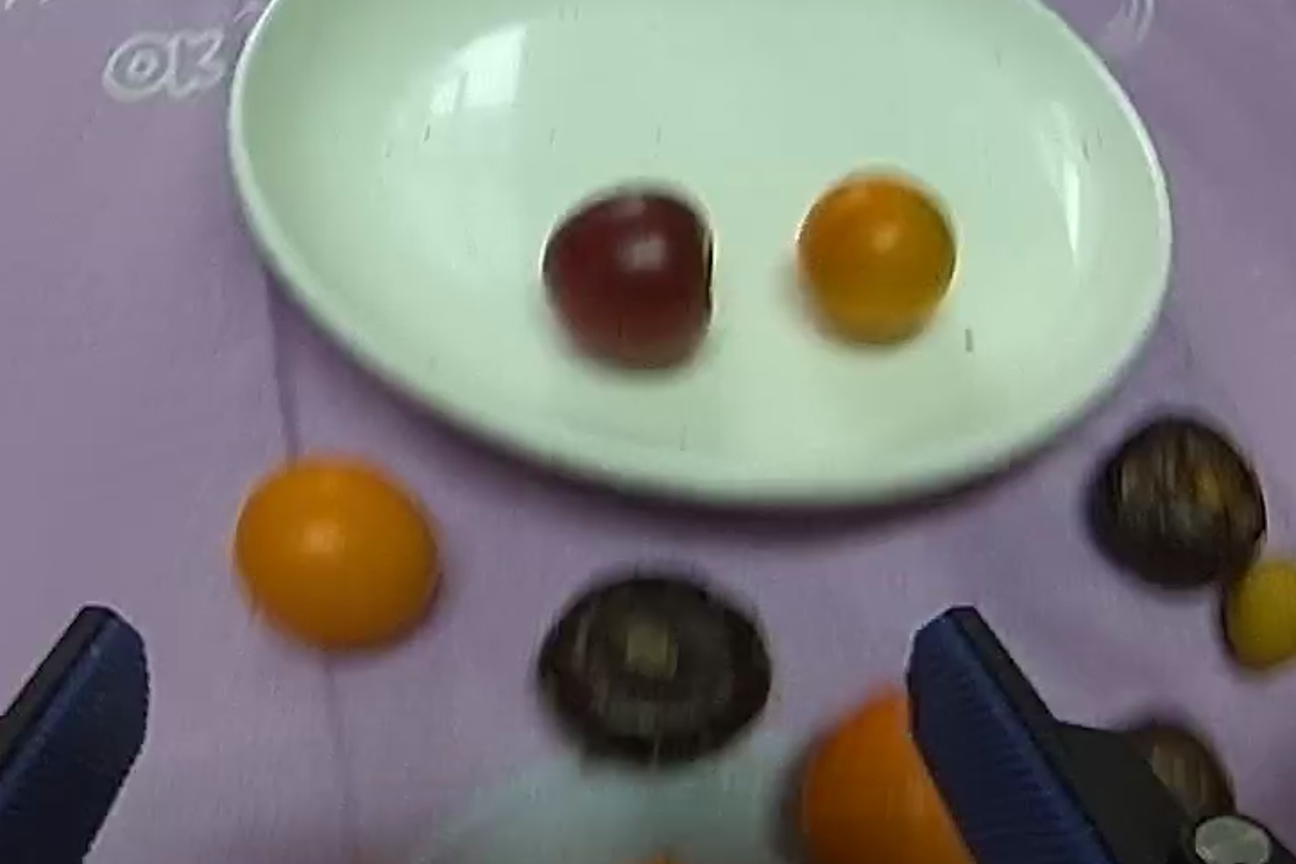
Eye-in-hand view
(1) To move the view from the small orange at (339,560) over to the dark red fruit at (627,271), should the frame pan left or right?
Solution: right
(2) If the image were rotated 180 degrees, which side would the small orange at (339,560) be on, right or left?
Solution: right
